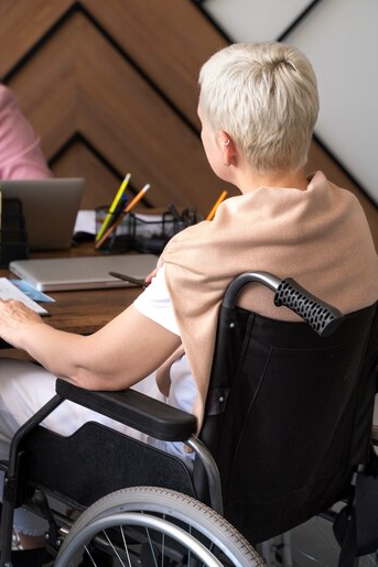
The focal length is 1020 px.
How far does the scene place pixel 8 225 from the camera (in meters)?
2.30

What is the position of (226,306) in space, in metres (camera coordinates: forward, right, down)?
(1.45, 0.05, 0.03)

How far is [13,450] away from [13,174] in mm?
1283

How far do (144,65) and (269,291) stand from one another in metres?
2.90

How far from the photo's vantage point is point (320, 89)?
14.4 ft

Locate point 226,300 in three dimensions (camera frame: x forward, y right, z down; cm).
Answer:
(145, 5, 2)

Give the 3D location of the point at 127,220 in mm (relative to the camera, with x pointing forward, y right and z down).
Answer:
(2530, -153, -155)

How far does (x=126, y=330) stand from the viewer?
1.56m

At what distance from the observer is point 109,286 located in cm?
218

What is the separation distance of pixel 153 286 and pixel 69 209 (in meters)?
0.93

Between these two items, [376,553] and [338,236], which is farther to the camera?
[376,553]

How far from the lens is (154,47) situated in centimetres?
420

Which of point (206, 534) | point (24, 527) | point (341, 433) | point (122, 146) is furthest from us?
point (122, 146)

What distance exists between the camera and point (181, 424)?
1462mm

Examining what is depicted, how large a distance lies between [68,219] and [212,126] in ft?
2.94

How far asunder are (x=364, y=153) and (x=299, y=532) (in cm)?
220

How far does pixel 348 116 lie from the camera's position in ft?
14.6

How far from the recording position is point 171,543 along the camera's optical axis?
1.56m

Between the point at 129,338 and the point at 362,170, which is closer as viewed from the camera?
the point at 129,338

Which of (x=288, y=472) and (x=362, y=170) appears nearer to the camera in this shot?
(x=288, y=472)

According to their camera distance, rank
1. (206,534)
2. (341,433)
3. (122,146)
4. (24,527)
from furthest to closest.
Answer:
(122,146) → (24,527) → (341,433) → (206,534)

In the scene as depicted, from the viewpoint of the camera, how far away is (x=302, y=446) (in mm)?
1591

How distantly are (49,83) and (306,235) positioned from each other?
9.29ft
